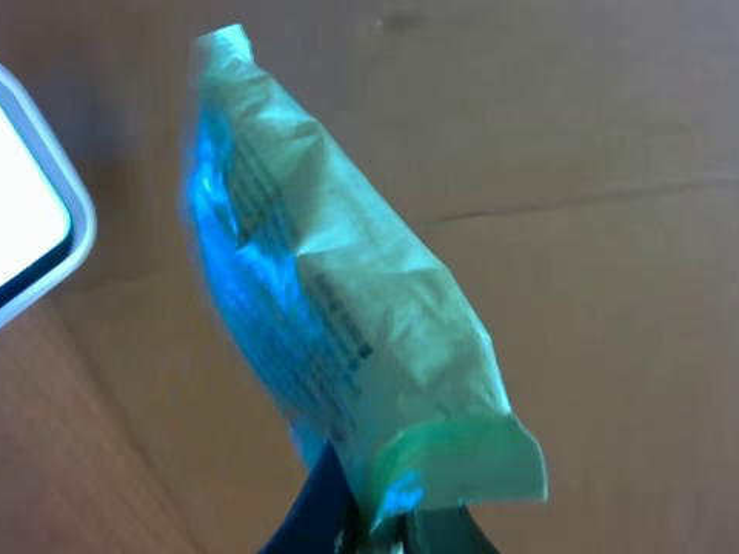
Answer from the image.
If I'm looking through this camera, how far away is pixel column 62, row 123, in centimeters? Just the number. 26
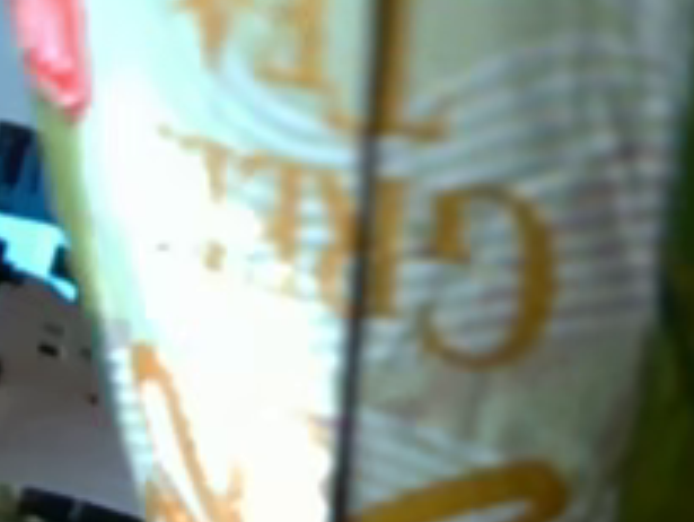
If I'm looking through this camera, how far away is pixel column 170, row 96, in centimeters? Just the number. 6
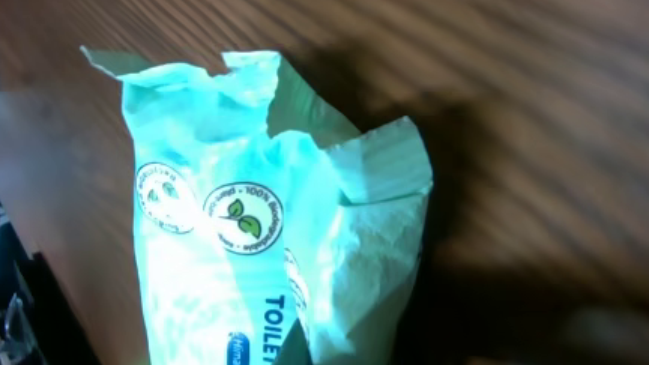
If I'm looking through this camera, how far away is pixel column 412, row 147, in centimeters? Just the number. 7
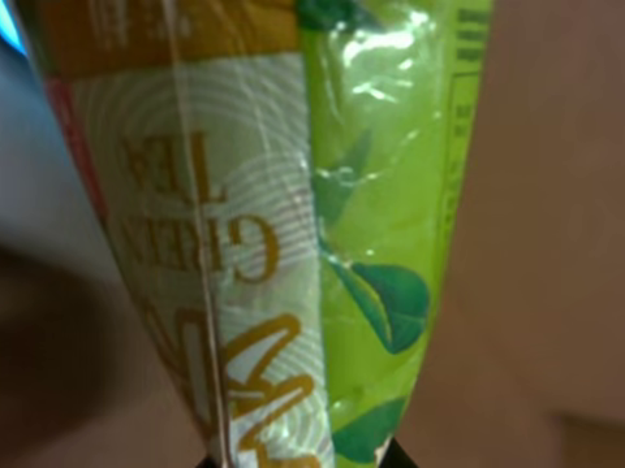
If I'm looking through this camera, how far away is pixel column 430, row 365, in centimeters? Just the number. 34
